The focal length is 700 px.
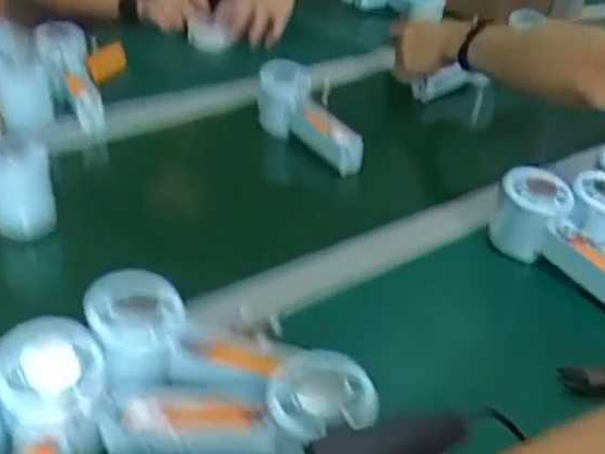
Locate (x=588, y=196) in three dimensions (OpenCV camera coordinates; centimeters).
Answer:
(24.0, -2.5, 58.7)

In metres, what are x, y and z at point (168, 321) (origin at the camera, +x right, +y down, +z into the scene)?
(-0.082, 0.058, 0.428)

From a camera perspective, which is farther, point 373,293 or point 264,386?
point 373,293

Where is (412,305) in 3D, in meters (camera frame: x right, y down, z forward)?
(0.086, 0.061, 0.547)

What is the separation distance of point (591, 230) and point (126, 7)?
2.430 ft

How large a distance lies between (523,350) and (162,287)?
287mm

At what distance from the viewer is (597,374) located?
0.484 meters

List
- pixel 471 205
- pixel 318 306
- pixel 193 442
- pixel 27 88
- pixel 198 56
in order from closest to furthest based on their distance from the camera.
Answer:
1. pixel 193 442
2. pixel 318 306
3. pixel 471 205
4. pixel 27 88
5. pixel 198 56

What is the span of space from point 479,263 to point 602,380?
0.136 meters

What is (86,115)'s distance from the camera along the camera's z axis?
73.4 cm

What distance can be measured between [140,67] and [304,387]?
0.927m

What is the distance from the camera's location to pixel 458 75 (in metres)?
0.889

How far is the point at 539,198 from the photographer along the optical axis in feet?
1.875

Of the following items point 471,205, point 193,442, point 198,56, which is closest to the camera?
point 193,442

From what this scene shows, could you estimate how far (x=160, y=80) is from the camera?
1199 millimetres

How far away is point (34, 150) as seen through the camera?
0.575 metres

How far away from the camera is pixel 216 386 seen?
1.369 feet

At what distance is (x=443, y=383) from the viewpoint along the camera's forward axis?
0.552 meters

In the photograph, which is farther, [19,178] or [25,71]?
[25,71]

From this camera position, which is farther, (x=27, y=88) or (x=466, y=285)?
(x=27, y=88)

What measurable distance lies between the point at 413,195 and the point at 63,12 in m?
0.662

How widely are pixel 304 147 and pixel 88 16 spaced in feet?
1.867

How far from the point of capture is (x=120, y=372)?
15.85 inches
